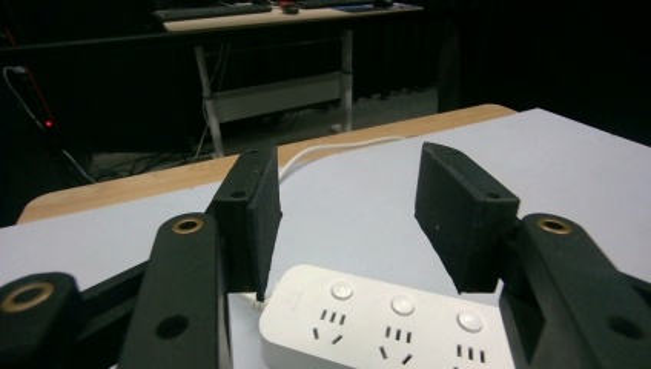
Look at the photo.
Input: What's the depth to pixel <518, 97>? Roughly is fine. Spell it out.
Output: One hundred twenty-one centimetres.
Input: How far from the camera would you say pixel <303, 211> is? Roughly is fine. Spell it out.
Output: Thirty-seven centimetres.
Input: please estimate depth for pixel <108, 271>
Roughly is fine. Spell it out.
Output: Thirty centimetres.
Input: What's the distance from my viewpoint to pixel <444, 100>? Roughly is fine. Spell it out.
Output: One hundred sixty-six centimetres.
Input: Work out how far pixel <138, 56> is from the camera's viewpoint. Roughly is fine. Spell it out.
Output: One hundred seventy-one centimetres.
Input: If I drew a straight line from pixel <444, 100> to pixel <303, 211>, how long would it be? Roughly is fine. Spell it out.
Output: One hundred fifty centimetres.
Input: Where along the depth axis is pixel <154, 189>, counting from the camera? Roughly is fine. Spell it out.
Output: Forty-four centimetres.
